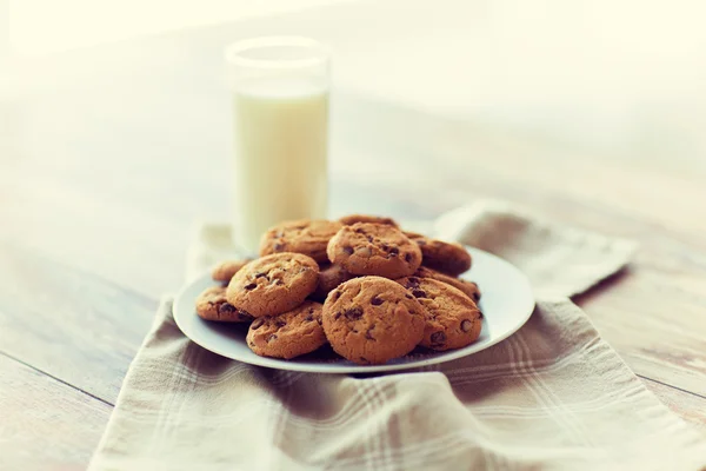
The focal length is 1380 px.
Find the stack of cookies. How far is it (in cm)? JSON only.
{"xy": [347, 292], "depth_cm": 74.4}
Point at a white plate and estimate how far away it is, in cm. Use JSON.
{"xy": [495, 322], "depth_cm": 78.3}
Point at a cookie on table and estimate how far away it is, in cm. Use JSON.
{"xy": [372, 320], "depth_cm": 73.0}
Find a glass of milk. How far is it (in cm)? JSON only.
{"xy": [277, 133], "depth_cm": 94.1}
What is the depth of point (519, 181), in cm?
109.5
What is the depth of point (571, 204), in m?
1.050
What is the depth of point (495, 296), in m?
0.819
